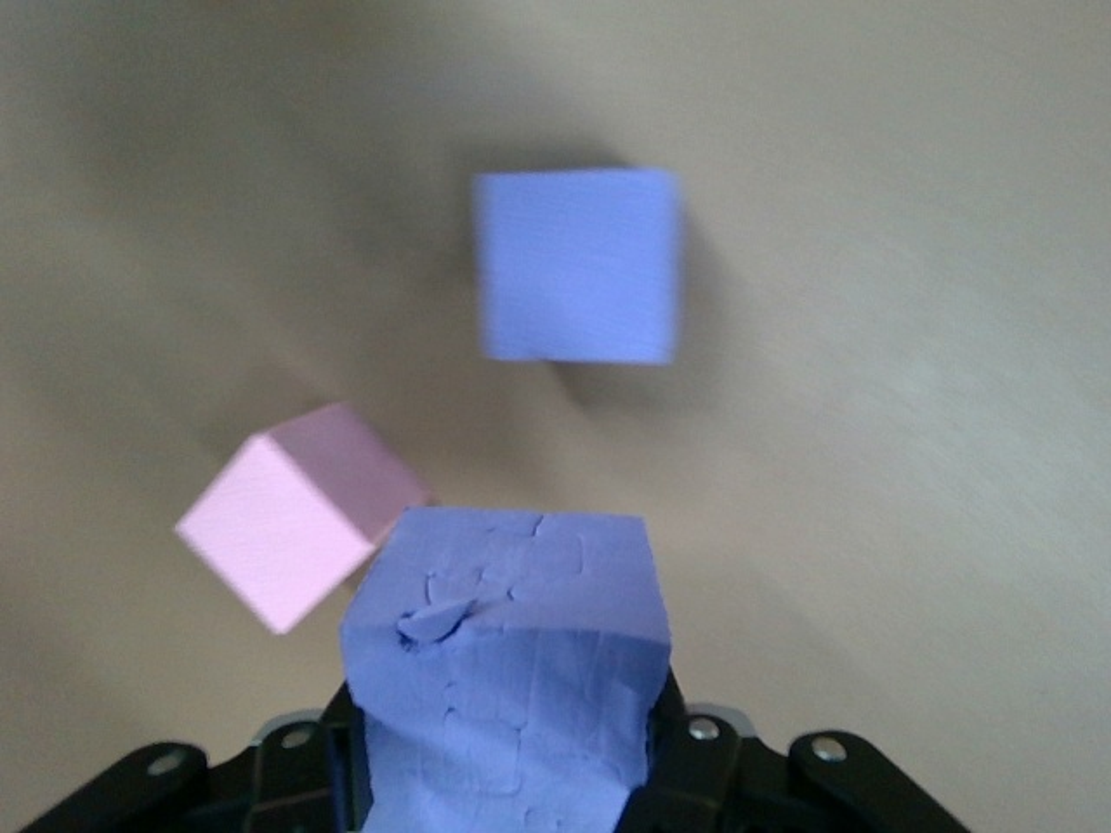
**A sideways reach starts at the purple block at (506, 670) and ends at the pink block at (294, 512). Which image direction is that, right or left?**
left

**Sorting objects by depth in ascending order, with depth measured from the camera, which comes last, the pink block at (294, 512) or the purple block at (506, 670)?**
the pink block

**Would the claim 'the purple block at (506, 670) sits to the left of the pink block at (294, 512) from the camera's view' be a mistake?**
yes

**With view-space z negative in front of the camera, would the purple block at (506, 670) or the pink block at (294, 512) have a z of smaller magnitude? Answer the pink block at (294, 512) or the purple block at (506, 670).**
the purple block

